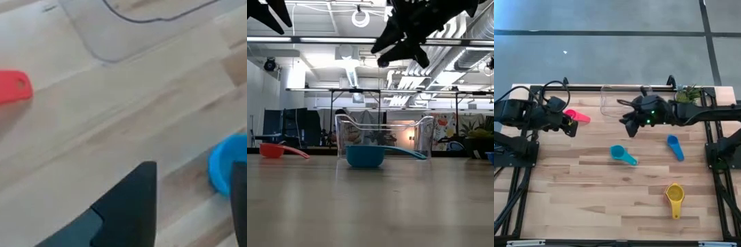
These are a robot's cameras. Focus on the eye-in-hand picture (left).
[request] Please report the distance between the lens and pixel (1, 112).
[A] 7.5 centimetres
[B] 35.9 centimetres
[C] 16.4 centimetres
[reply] B
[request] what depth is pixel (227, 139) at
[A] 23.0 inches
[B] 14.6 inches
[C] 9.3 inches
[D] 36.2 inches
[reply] B
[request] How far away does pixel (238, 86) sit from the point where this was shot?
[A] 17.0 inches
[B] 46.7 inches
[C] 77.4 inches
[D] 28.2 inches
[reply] A
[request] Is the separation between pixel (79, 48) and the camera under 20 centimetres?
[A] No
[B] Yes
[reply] A
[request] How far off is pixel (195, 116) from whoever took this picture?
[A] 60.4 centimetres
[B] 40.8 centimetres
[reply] B
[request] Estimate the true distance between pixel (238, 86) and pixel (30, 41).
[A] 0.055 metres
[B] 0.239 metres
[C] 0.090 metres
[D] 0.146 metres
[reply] B
